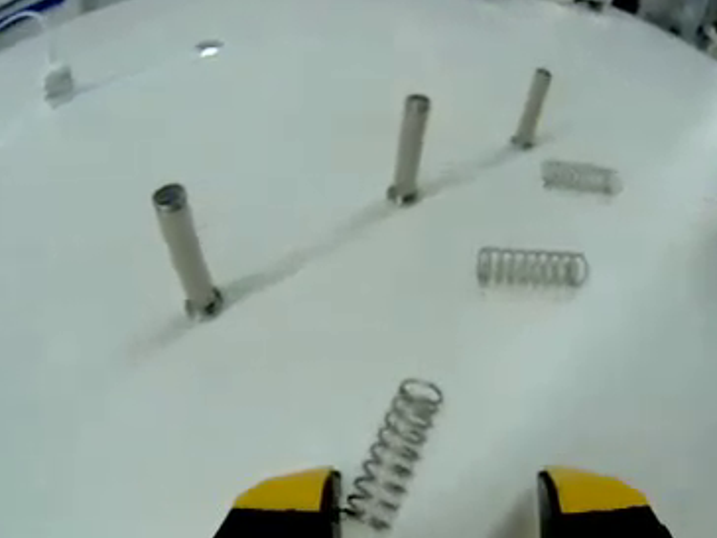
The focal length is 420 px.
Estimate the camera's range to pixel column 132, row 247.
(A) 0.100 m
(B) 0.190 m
B
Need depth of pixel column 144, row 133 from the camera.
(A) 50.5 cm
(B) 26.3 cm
B
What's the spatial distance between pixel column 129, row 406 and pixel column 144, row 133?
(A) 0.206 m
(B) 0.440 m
A
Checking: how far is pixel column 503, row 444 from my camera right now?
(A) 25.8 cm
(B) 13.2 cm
B
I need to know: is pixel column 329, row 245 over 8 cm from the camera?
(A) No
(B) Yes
B
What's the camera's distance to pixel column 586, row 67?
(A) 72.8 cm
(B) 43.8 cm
B
